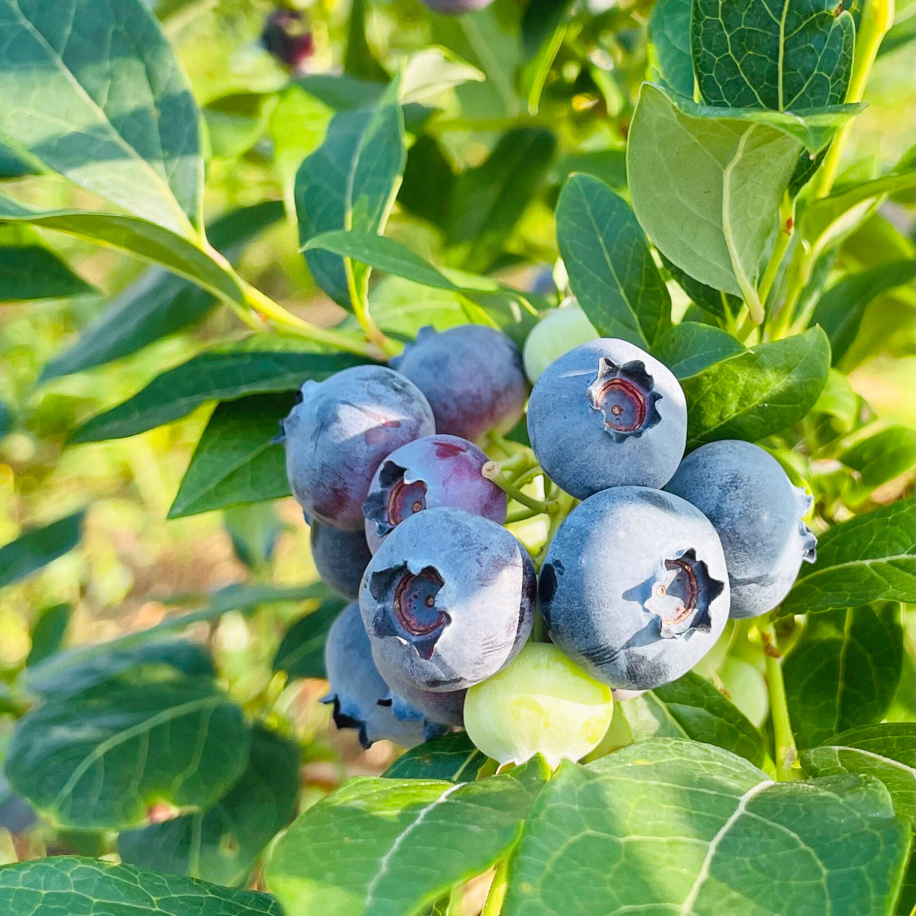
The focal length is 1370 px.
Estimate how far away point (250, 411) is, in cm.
16.0
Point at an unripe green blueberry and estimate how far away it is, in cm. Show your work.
Position in the image: (538, 708)
Edges: (464, 715), (613, 702)
Span in pixels = √((613 − 464)² + (715 − 702)²) = 150 px
Actual span ≈ 1.3 cm
Distance from the camera = focal length × actual span / span in pixels = 1370 × 1.3 / 150 = 11.9 cm
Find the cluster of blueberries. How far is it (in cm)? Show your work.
Position in the image: (464, 552)
Edges: (314, 526), (805, 526)
Span in pixels = 805 − 314 = 491 px
Actual span ≈ 4.2 cm
Distance from the camera = focal length × actual span / span in pixels = 1370 × 4.2 / 491 = 11.7 cm
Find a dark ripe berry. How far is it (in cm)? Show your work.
Position in the image: (447, 600)
Edges: (410, 684), (482, 517)
Span in pixels = √((482 − 410)² + (684 − 517)²) = 182 px
Actual span ≈ 1.5 cm
Distance from the camera = focal length × actual span / span in pixels = 1370 × 1.5 / 182 = 11.3 cm
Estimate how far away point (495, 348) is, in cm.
14.2
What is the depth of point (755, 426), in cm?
12.4
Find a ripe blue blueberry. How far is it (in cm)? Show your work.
Position in the image: (634, 587)
Edges: (634, 487), (636, 688)
Span in pixels = √((636 − 634)² + (688 − 487)²) = 201 px
Actual span ≈ 1.6 cm
Distance from the camera = focal length × actual span / span in pixels = 1370 × 1.6 / 201 = 10.9 cm
